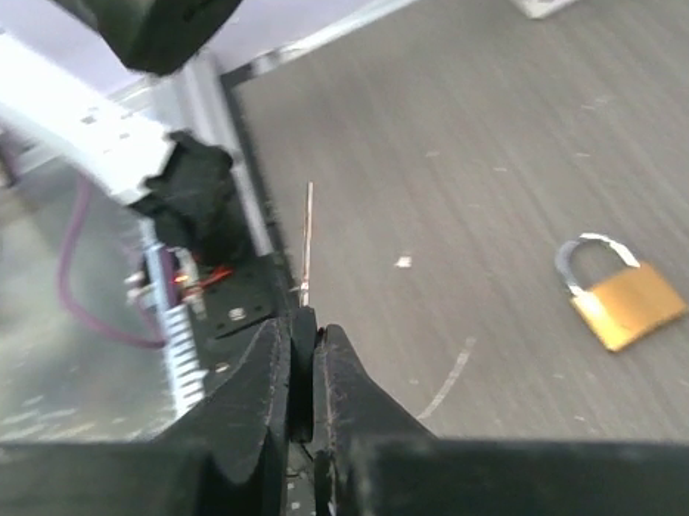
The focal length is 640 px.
> What's the minimum gripper opening that fits around the brass padlock at (632, 301)? [meters] Use a full sentence.
A grasp on the brass padlock at (632, 301) requires a jaw opening of about 0.063 meters.
